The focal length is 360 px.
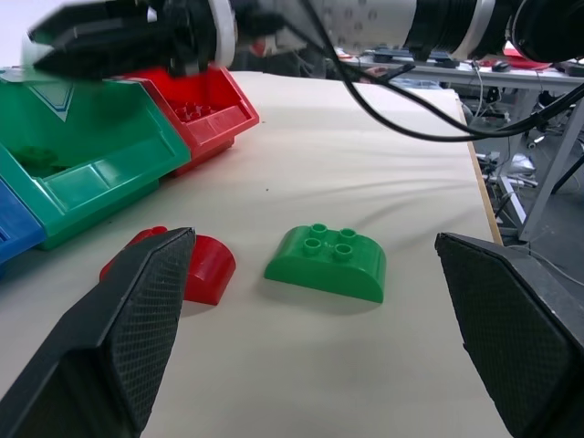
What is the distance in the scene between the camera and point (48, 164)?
0.29 meters

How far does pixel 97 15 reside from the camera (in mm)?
222

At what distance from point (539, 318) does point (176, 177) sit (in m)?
0.29

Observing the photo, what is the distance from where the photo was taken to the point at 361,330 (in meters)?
0.17

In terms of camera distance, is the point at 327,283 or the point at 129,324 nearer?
the point at 129,324

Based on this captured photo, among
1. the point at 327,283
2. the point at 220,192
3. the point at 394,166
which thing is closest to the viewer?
the point at 327,283

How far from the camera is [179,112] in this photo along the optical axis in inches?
12.31

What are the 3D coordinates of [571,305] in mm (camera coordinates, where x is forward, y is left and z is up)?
(62, -49, -15)

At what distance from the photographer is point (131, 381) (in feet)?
0.21

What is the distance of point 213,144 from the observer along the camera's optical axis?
300mm

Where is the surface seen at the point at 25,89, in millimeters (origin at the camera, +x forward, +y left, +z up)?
(277, 209, 102)

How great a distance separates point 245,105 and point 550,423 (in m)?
0.34

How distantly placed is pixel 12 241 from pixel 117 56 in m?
0.12

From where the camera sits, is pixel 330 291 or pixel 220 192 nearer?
pixel 330 291

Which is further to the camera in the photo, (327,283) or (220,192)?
(220,192)

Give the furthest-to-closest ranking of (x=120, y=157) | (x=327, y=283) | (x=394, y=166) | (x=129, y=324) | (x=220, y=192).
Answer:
(x=394, y=166) → (x=220, y=192) → (x=120, y=157) → (x=327, y=283) → (x=129, y=324)

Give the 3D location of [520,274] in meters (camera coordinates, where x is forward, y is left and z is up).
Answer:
(0.070, -0.045, -0.011)

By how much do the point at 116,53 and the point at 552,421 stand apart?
251mm

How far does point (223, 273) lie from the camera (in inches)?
7.28

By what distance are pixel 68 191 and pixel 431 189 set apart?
0.26 m

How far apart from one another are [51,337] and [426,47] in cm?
29.1

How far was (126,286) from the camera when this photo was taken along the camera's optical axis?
0.07 metres

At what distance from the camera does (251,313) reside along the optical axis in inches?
6.80
